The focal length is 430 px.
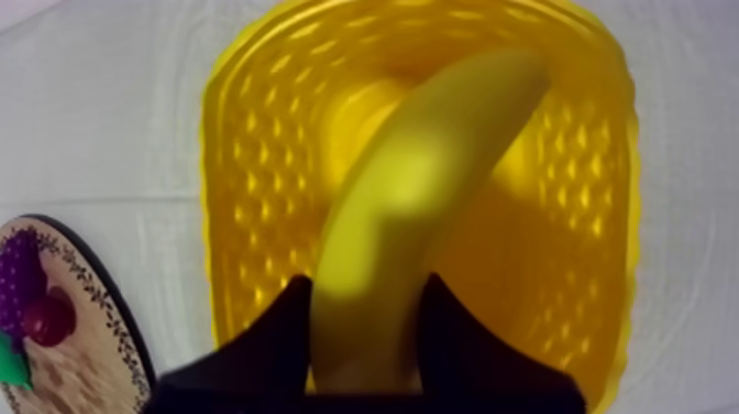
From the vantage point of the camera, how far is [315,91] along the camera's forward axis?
0.229 m

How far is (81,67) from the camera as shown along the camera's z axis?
291 millimetres

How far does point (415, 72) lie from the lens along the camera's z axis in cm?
23.3

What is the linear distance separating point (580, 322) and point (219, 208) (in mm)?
173

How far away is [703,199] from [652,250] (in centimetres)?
5.3

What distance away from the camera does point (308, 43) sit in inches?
7.41

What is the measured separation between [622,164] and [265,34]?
15.9 cm

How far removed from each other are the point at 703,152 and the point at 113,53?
45.0 centimetres

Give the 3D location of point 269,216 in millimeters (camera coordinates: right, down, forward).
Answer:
(-56, 4, 211)

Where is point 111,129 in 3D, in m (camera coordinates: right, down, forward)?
(-0.216, -0.063, 0.289)

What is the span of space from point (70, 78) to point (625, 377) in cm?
50.4

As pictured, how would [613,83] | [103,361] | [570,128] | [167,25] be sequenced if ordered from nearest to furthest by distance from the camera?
[613,83] < [570,128] < [167,25] < [103,361]

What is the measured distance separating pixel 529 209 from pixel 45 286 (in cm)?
41.3

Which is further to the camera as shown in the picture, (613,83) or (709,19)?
(709,19)

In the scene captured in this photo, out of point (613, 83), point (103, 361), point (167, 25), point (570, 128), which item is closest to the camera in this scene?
point (613, 83)

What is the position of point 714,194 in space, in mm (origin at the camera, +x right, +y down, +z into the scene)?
(227, -10, 227)

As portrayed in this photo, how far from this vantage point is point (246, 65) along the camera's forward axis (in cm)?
17.3

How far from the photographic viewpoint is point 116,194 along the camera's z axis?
292 millimetres

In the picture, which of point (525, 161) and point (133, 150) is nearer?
point (525, 161)

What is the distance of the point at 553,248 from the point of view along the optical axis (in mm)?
211

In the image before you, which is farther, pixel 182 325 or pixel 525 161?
pixel 182 325

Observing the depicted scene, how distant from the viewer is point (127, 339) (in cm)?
28.5

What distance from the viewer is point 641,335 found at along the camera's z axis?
24.1cm
